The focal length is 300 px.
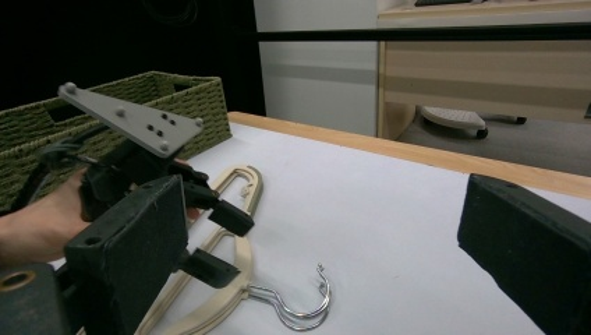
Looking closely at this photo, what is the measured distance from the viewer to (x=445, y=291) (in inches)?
10.71

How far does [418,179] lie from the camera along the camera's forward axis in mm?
424

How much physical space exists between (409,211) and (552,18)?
1.14 meters

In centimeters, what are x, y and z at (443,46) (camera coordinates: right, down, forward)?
(63.8, -51.8, 128.0)

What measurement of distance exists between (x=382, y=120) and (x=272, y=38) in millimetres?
692

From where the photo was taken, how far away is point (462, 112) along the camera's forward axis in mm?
1768

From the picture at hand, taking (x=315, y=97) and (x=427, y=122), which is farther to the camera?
(x=427, y=122)

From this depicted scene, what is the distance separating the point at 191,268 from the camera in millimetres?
232

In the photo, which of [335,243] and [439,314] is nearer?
[439,314]

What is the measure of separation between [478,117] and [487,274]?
1.71 m

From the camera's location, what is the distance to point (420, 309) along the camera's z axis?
0.26 meters

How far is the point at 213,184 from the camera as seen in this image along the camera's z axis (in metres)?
0.46

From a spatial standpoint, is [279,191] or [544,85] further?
[544,85]

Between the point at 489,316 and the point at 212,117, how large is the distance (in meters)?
0.51

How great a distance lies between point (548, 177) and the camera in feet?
1.39

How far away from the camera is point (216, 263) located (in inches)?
9.20

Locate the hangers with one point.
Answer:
[244,183]

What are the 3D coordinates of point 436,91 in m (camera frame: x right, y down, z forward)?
(0.655, -0.353, 1.381)
